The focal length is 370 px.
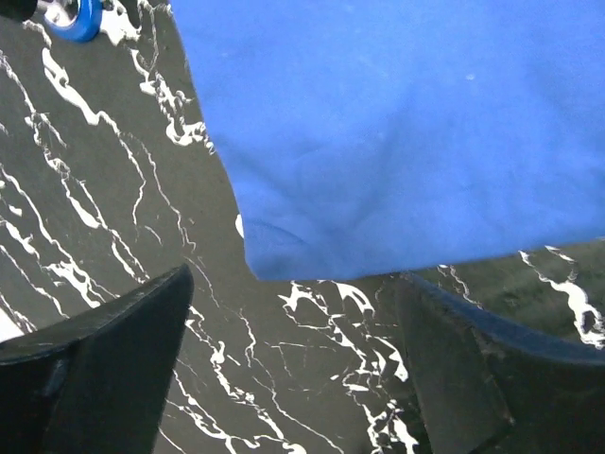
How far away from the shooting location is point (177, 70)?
205 millimetres

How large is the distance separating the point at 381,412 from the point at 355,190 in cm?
15.7

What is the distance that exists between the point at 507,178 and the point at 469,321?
0.107m

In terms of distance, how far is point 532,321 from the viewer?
199 mm

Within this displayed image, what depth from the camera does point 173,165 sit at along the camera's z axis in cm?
22.6

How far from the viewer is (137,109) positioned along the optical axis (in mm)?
219

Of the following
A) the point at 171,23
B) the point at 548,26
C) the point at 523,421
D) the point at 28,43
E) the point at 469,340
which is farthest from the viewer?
the point at 28,43

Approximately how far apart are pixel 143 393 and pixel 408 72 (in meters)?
0.164

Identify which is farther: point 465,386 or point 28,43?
point 28,43

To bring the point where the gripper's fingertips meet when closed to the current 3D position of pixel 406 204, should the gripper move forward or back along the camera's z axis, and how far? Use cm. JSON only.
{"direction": "forward", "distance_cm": 3.9}

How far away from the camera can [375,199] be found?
0.628 ft

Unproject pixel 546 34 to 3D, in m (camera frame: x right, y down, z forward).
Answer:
(0.101, -0.078, 0.147)

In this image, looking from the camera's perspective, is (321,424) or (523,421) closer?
(523,421)

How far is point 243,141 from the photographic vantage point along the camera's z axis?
199 millimetres

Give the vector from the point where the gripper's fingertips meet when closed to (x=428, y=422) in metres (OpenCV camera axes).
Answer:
(0.043, 0.040, -0.037)

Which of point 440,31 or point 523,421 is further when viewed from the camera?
point 440,31

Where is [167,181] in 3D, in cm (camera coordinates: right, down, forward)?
(-8.0, -3.0, 23.1)

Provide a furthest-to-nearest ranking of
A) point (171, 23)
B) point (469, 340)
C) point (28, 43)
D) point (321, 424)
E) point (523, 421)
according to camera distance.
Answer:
1. point (321, 424)
2. point (28, 43)
3. point (171, 23)
4. point (469, 340)
5. point (523, 421)

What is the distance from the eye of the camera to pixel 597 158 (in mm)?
154

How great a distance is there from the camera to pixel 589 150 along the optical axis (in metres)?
0.155

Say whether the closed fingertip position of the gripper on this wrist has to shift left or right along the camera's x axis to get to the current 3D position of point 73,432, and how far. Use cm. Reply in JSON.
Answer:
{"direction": "left", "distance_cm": 4.3}

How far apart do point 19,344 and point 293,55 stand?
160mm

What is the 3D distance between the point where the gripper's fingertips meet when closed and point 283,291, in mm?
90

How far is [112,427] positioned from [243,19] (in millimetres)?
177

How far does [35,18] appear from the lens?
21.8 cm

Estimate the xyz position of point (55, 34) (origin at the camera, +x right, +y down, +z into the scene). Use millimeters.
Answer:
(-143, -116, 218)

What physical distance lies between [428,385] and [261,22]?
0.563 feet
